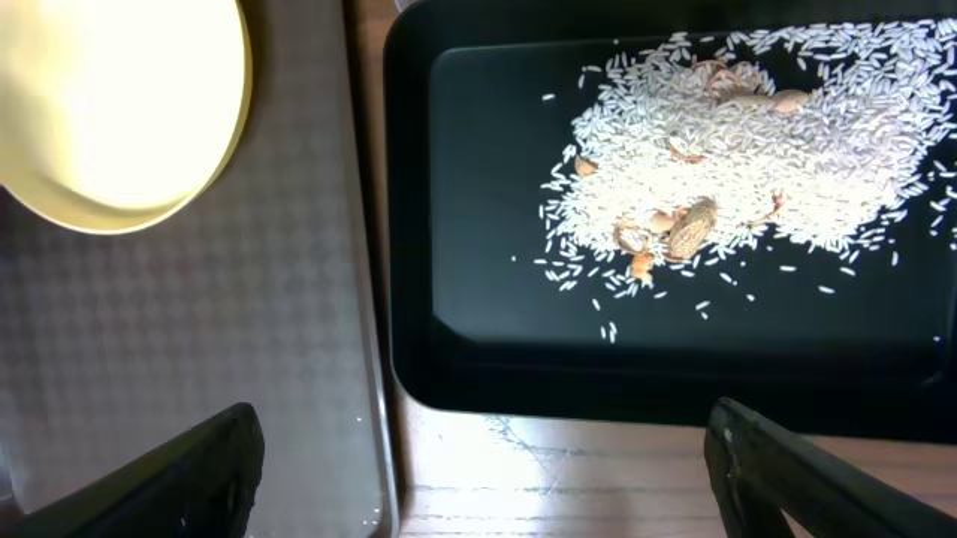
### Depth of the black tray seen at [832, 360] from the viewer? Answer in millimetres.
around 233mm

### Exercise: find the lateral displacement from the fingertips to the black tray. Answer in millimetres.
right by 173mm

